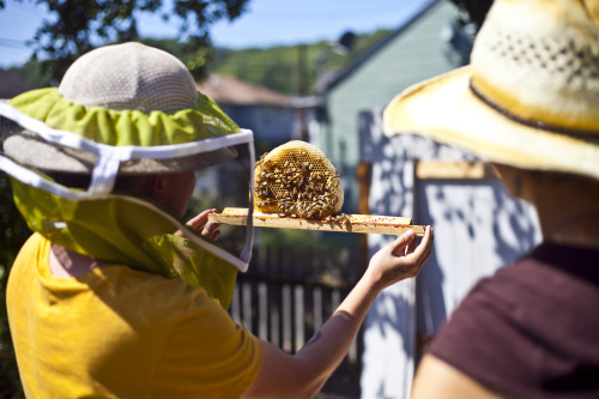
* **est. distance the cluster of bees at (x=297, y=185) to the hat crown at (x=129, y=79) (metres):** 0.6
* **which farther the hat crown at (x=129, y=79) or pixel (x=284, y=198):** pixel (x=284, y=198)
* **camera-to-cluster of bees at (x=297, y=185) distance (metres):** 1.8
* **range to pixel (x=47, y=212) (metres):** 1.3
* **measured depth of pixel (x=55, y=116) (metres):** 1.3
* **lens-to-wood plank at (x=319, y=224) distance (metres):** 1.7
